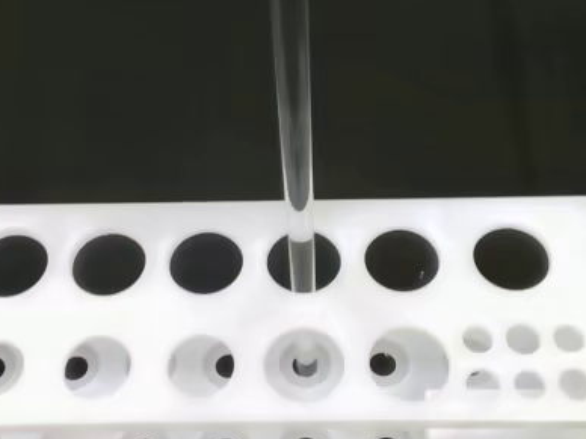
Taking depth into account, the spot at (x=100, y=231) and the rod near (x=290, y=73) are 0.092 meters apart.
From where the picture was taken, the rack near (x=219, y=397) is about 0.246 meters away.
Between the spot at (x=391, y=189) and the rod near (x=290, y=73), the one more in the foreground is the rod near (x=290, y=73).
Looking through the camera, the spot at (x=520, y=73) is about 0.412 meters away.
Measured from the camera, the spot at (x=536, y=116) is 0.399 meters away.
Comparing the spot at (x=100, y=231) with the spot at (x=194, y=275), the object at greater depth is the spot at (x=194, y=275).
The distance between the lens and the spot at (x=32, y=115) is 0.404 meters.
